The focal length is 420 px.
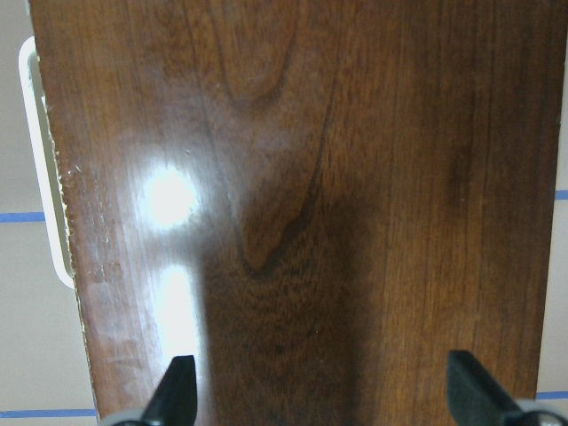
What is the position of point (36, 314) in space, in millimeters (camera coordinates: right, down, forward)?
(-283, 113, 459)

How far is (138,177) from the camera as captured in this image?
194mm

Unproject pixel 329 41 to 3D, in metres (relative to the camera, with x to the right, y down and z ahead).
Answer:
(0.016, -0.073, 0.177)

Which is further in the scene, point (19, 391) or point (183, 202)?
point (19, 391)

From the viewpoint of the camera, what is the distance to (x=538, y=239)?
0.204 metres

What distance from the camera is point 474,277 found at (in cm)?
20.9

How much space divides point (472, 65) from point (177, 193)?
0.474ft

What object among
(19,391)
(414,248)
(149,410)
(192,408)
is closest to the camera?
(149,410)

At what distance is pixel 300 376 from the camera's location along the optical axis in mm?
225

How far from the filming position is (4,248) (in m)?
0.435

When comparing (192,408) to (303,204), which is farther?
(303,204)

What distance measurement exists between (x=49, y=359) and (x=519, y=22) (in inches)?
21.41

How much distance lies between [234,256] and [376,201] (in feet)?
0.243

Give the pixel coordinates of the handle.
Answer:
(44,177)

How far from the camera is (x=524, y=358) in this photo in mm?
224

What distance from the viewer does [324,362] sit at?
22.3 centimetres

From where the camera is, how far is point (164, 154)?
0.191 metres
